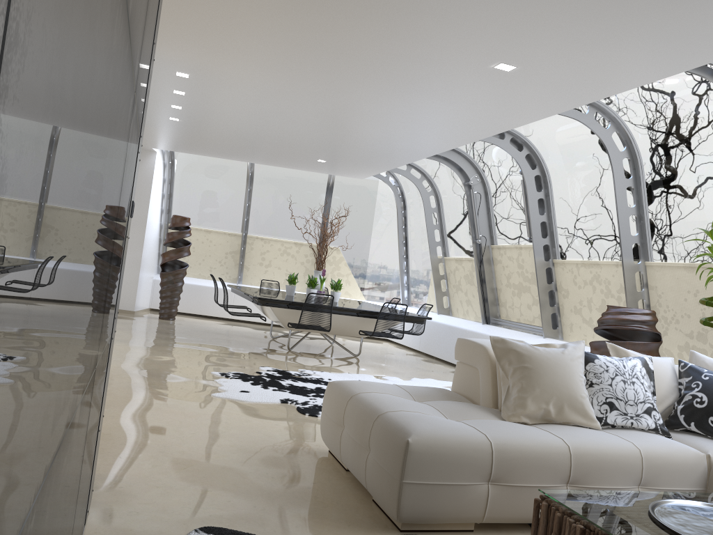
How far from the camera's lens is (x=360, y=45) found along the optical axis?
4658 mm

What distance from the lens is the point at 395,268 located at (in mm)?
12599

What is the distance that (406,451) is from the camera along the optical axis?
2848 mm

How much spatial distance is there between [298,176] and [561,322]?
6.02 meters

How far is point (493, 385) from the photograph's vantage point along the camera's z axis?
390 cm

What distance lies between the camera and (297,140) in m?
8.36

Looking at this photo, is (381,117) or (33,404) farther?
(381,117)

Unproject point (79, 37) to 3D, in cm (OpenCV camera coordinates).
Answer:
(-29, -24, 64)

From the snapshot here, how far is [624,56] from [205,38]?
10.4 feet

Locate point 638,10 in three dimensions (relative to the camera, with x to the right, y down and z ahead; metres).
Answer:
(1.62, -1.48, 3.54)

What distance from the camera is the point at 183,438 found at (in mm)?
3933

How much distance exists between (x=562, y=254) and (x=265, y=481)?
5.58m

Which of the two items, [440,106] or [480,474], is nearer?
[480,474]

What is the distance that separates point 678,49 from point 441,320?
673cm

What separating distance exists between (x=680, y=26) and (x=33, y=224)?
4.08 m

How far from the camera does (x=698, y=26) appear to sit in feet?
12.0

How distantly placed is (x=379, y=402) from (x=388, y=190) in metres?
8.90

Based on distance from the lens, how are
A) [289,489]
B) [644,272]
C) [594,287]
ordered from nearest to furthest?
[289,489] → [644,272] → [594,287]

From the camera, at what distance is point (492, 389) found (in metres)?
3.89

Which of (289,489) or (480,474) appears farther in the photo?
(289,489)

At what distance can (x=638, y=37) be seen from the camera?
3.89 metres

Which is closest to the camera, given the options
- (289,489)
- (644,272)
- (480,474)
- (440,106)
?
(480,474)

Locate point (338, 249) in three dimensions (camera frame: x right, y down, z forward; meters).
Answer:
(-0.36, -0.36, 12.37)
